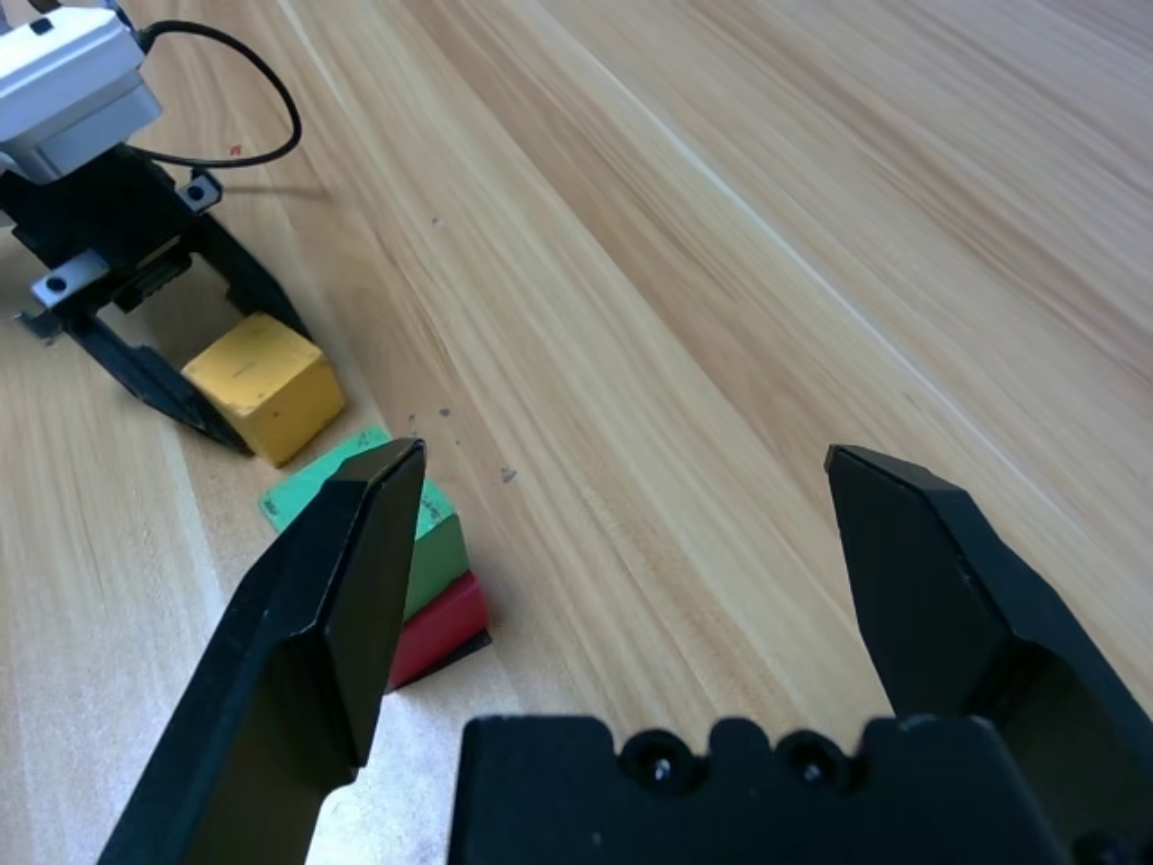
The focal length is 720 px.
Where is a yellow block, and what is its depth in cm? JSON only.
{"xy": [262, 373], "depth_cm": 27.8}
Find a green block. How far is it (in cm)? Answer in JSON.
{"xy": [438, 554], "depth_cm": 21.1}
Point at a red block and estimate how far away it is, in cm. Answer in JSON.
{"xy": [454, 617], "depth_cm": 23.4}
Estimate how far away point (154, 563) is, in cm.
27.0
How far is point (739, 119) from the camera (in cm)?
42.6
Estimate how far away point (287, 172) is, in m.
0.407
